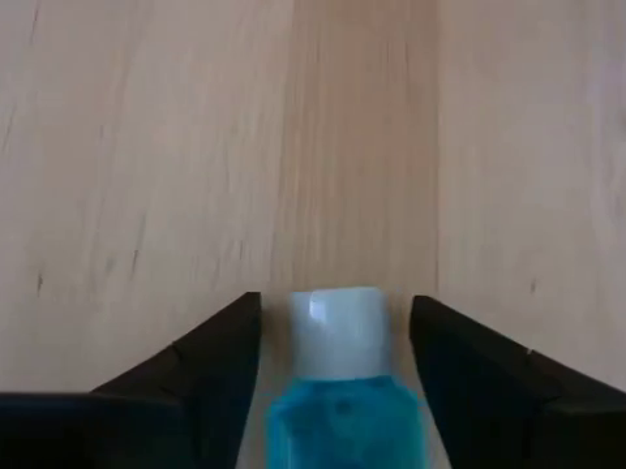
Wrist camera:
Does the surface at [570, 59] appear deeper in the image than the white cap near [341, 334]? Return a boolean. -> true
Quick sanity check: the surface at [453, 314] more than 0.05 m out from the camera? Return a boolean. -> true
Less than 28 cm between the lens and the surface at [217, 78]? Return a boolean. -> true
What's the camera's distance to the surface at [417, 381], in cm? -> Around 11 cm.
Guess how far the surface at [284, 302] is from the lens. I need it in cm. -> 11 cm from the camera.
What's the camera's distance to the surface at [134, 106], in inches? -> The depth is 5 in.
